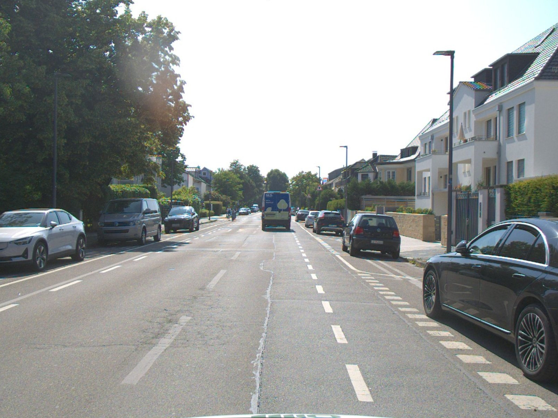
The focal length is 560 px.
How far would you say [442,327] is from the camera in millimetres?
7644

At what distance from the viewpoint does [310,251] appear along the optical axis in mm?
20249

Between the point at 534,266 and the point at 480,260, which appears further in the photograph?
the point at 480,260

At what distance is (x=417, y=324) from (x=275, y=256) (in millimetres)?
10075

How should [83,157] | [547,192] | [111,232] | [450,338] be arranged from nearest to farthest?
[450,338] → [547,192] → [111,232] → [83,157]

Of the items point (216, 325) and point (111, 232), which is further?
point (111, 232)

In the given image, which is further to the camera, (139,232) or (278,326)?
(139,232)

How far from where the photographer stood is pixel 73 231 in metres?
15.8

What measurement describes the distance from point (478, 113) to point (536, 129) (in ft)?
26.6

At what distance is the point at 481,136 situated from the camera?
38689 mm

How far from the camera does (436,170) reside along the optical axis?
143 feet

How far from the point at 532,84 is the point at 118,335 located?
28.7 meters

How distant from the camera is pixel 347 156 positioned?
41.0m

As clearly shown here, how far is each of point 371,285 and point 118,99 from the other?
20141 mm

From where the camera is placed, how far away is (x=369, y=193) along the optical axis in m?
57.2

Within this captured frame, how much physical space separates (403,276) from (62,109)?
56.5 ft

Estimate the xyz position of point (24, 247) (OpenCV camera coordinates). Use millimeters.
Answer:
(-5947, 856, 13053)

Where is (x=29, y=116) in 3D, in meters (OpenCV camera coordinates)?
(-12.10, -4.26, 27.00)

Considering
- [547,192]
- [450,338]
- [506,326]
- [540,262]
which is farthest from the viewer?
[547,192]

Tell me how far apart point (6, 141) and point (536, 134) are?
2722 cm

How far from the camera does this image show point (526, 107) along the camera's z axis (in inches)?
1205

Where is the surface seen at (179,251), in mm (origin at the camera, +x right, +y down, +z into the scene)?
(-3496, 1409, 19591)

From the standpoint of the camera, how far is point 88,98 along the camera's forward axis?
26.5m
